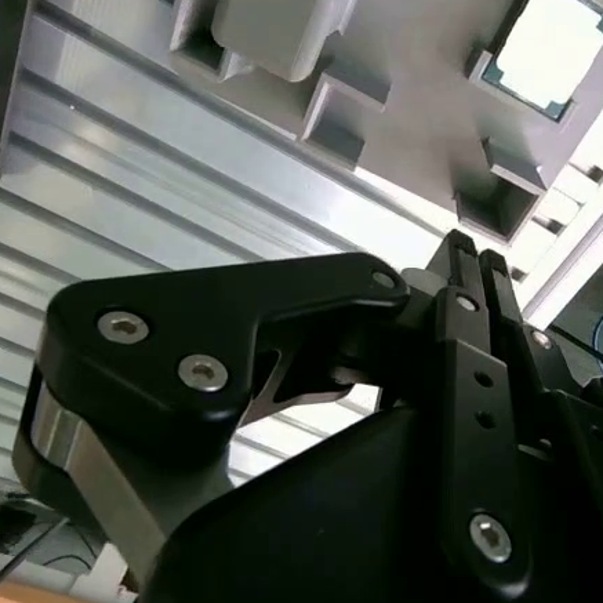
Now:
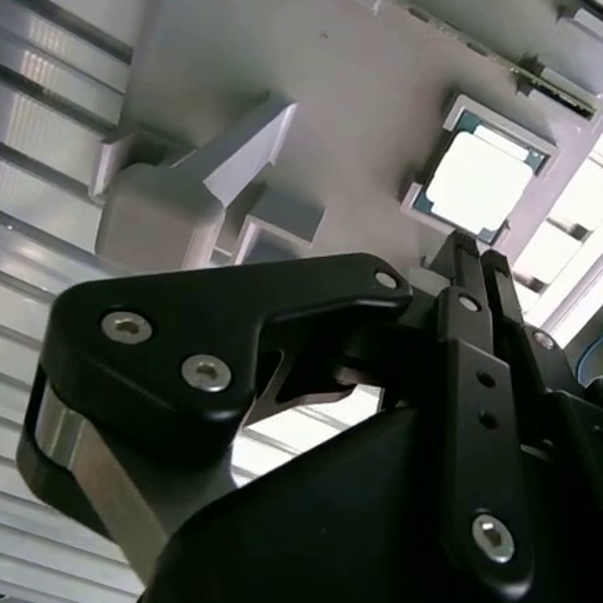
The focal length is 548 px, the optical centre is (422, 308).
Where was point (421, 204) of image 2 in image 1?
[490, 75]
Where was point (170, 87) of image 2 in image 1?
out of view
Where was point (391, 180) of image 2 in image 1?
[458, 54]
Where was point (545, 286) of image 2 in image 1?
out of view
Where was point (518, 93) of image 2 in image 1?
out of view
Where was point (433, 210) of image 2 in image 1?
[502, 81]
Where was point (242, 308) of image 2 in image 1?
on the gripper
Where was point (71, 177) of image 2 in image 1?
[137, 52]
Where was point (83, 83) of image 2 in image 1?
out of view
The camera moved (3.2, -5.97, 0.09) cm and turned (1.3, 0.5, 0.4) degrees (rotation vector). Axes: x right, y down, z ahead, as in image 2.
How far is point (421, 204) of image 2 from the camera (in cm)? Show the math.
Same point in image 1: (490, 75)
Lens distortion: small
Without the rotation = (490, 75) rotated by (-1.3, -0.5, -0.4) degrees = (483, 89)
Disparity in y = 89 - 204 = -115 px
Pixels from centre = 89 - 308 = -219 px
Depth = (focal length · move down - pixels from centre · move ahead) / disparity = (548 · (-5.97) - (-219) · 0.09) / (-115) = (-3271.56 - (-19.71)) / (-115) = -3251.85 / (-115) = 28.3 cm
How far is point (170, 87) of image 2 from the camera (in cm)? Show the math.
Same point in image 1: out of view, so can't triangulate
Estimated depth ≈ 26.2 cm
